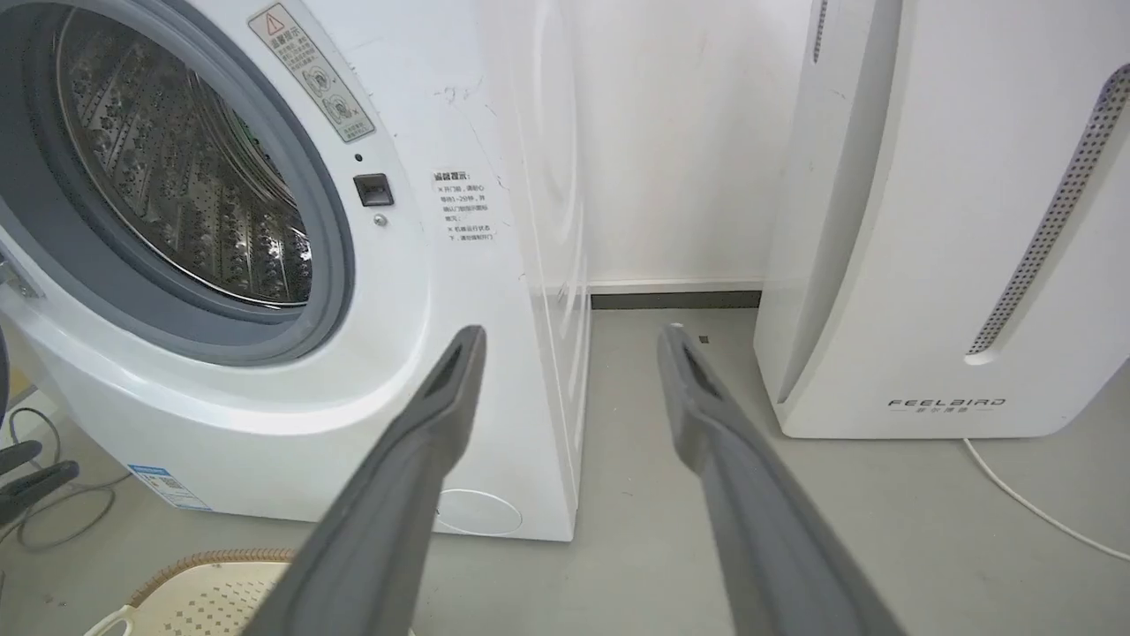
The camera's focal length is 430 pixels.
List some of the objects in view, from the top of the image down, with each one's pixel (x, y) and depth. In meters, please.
white washing machine: [237, 238], 0.653 m
white air purifier: [950, 258], 0.421 m
beige laundry basket: [212, 593], 0.454 m

